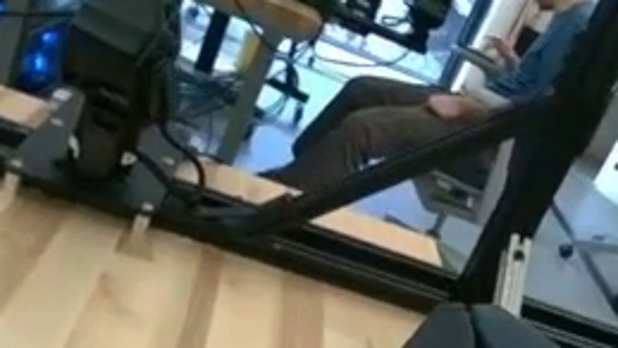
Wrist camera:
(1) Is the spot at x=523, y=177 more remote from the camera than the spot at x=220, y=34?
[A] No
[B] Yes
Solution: [A] No
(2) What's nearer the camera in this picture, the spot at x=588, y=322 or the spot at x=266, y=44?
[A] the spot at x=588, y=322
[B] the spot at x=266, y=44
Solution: [A] the spot at x=588, y=322
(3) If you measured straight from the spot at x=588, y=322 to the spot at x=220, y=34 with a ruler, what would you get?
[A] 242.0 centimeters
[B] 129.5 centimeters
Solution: [A] 242.0 centimeters
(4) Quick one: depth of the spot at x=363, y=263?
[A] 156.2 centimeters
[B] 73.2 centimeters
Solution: [B] 73.2 centimeters
